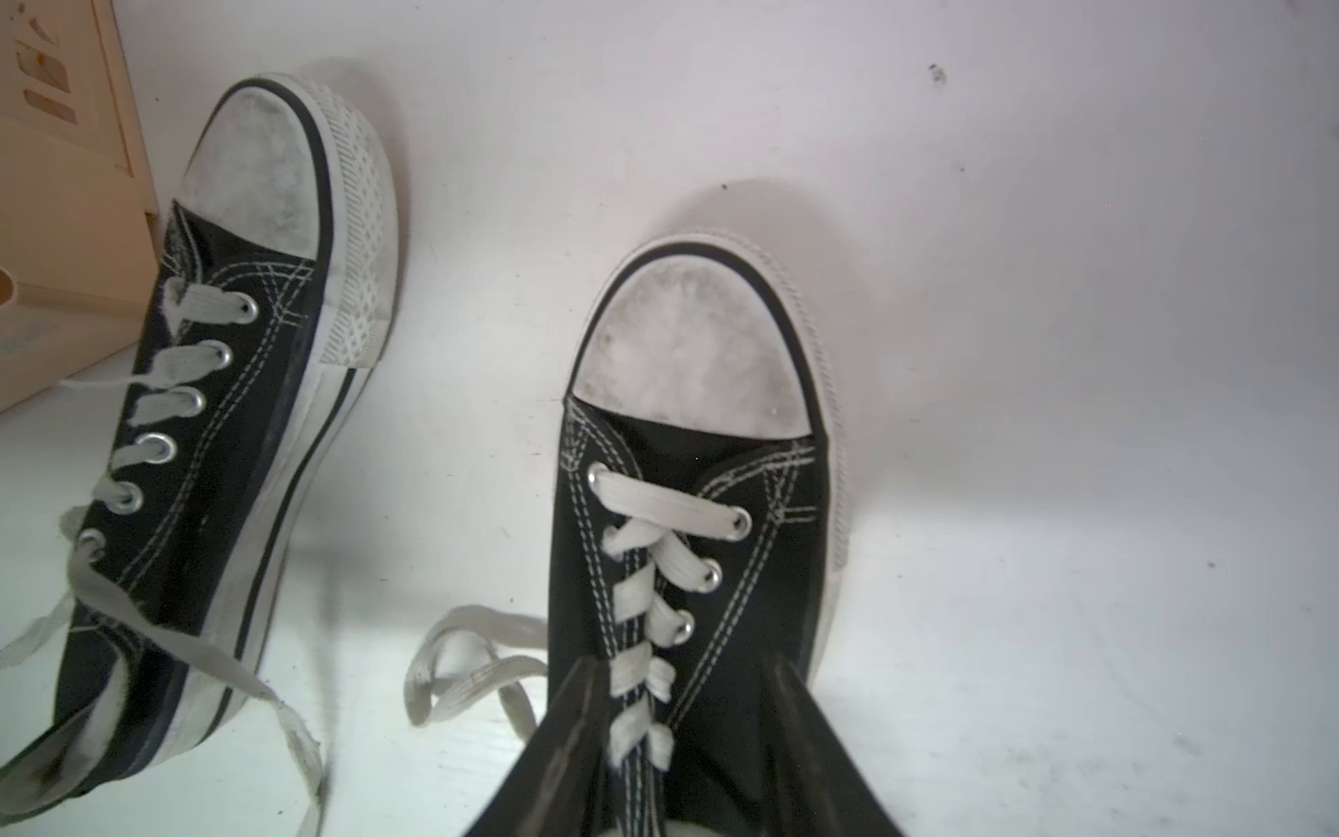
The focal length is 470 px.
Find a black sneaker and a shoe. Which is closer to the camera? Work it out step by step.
Black sneaker: pixel (699, 515), depth ≈ 11.8 cm
Shoe: pixel (267, 323), depth ≈ 15.7 cm
Compare the depths: 11.8 < 15.7
Closer: black sneaker
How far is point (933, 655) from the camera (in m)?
0.146
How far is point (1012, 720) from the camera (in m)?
0.143
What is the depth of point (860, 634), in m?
0.150
